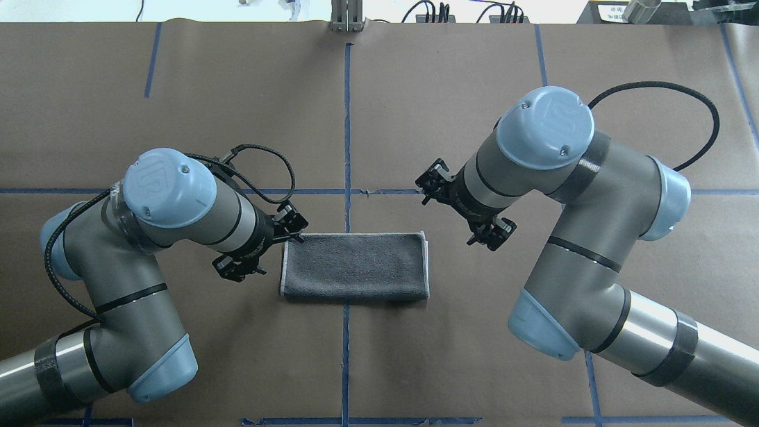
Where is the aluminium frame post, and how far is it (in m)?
(346, 15), 0.992 m
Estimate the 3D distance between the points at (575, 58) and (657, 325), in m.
0.740
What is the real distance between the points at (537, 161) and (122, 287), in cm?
42.8
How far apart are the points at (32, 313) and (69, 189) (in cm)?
23.2
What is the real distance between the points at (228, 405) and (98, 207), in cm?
39.8
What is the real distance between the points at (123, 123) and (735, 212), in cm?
116.1
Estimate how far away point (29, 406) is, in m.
0.476
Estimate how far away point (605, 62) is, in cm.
100.9
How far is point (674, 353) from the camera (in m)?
0.459
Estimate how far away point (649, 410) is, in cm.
76.6
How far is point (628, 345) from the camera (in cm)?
46.9
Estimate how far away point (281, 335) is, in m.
0.801
